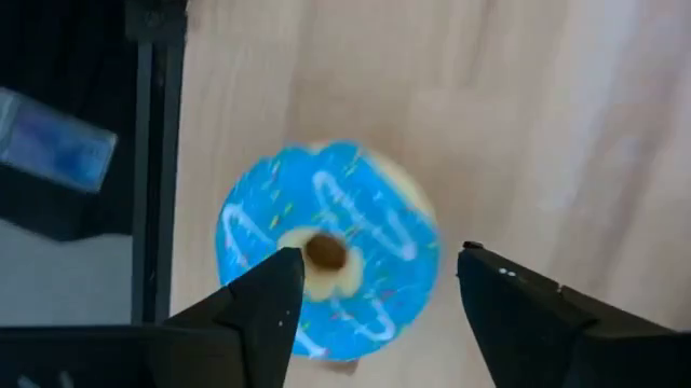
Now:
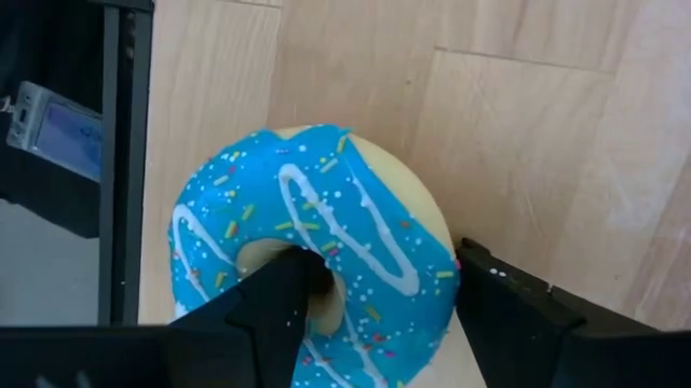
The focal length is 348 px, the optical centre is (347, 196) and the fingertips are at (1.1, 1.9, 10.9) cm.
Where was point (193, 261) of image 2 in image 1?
[243, 248]
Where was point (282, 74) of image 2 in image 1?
[296, 103]
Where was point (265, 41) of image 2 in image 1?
[282, 79]
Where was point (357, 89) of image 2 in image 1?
[359, 115]
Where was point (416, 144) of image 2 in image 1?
[404, 153]
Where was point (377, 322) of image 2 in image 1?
[388, 281]
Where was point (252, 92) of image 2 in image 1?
[270, 115]
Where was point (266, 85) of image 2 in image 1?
[283, 110]
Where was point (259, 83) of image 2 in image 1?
[277, 109]
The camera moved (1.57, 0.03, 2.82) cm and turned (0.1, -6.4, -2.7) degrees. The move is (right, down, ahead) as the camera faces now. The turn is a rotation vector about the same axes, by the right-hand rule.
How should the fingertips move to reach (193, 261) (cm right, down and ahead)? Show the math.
Same point in image 1: (243, 248)
Lens distortion: small
With the camera's turn undone = (243, 248) rotated by (-0.1, 6.4, 2.7) degrees = (282, 243)
Disparity in x = 282 - 193 = 89 px
Pixels from centre = 282 - 347 = -65 px
Depth = (focal length · move right - pixels from centre · move ahead) / disparity = (348 · 1.57 - (-65) · 2.82) / 89 = (546.36 - (-183.3)) / 89 = 729.66 / 89 = 8.2 cm
Right of the camera = (x - centre x) · depth / focal length = (193 - 347) · 8.2 / 348 = -3.6 cm
Down from the camera = (y - centre y) · depth / focal length = (261 - 196) · 8.2 / 348 = 1.5 cm
From the fingertips = (right, down, depth) - fingertips = (-3.6, 1.5, 8.2) - (1.1, 1.9, 10.9) = (-4.7, -0.4, -2.7) cm
If I closed now, would that point be between the fingertips? maybe
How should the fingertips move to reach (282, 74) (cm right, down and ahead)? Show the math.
Same point in image 1: (296, 103)
Lens distortion: small
With the camera's turn undone = (296, 103) rotated by (-0.1, 6.4, 2.7) degrees = (340, 103)
Disparity in x = 340 - 282 = 58 px
Pixels from centre = 340 - 347 = -7 px
Depth = (focal length · move right - pixels from centre · move ahead) / disparity = (348 · 1.57 - (-7) · 2.82) / 58 = (546.36 - (-19.74)) / 58 = 566.1 / 58 = 9.8 cm
Right of the camera = (x - centre x) · depth / focal length = (282 - 347) · 9.8 / 348 = -1.8 cm
Down from the camera = (y - centre y) · depth / focal length = (74 - 196) · 9.8 / 348 = -3.4 cm
From the fingertips = (right, down, depth) - fingertips = (-1.8, -3.4, 9.8) - (1.1, 1.9, 10.9) = (-2.9, -5.3, -1.1) cm
If I closed now, would that point be between the fingertips? no
